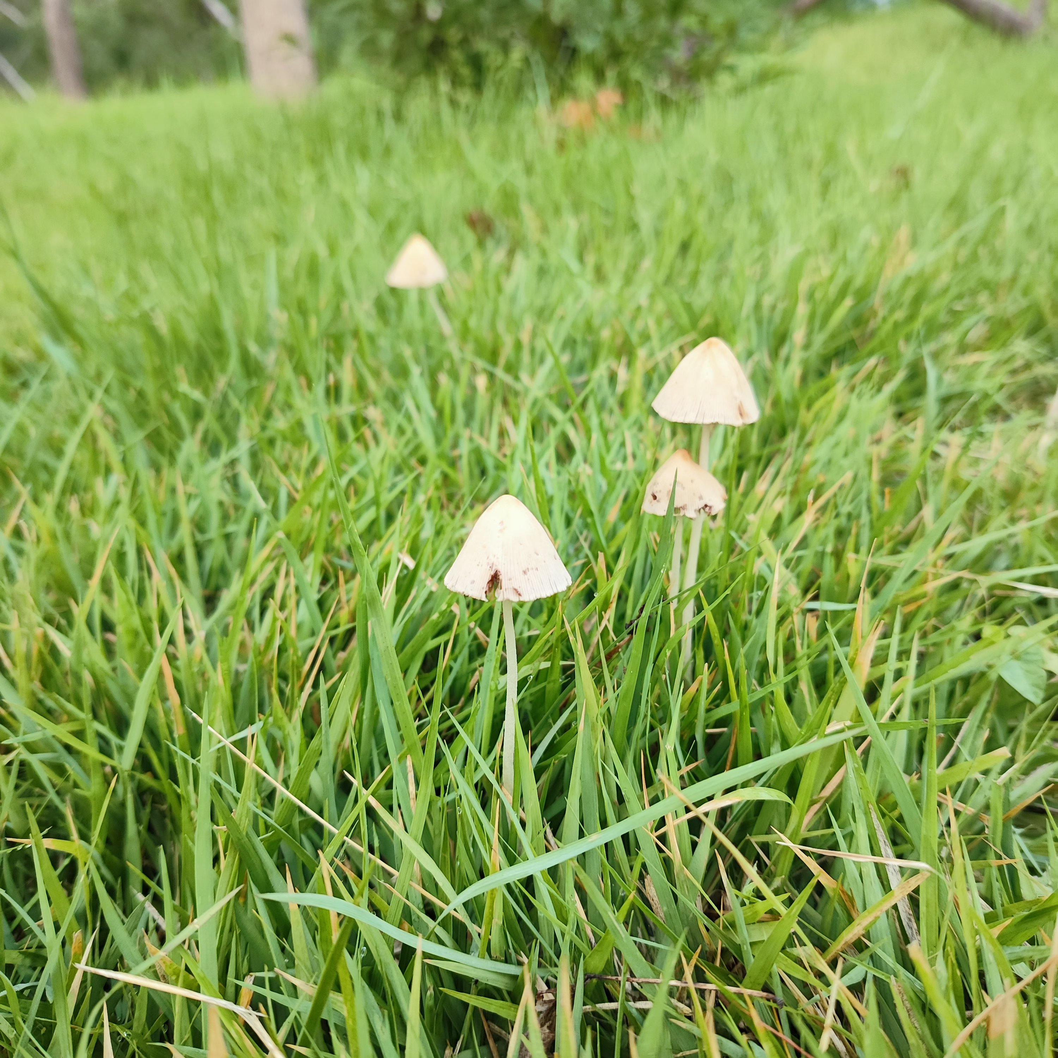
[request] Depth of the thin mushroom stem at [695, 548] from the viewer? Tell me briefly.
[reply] I'd estimate 22.4 cm.
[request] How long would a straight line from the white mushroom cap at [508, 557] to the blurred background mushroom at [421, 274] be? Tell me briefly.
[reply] Around 18.9 cm, point to point.
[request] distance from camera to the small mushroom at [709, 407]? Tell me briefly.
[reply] It's roughly 22.1 cm from the lens.
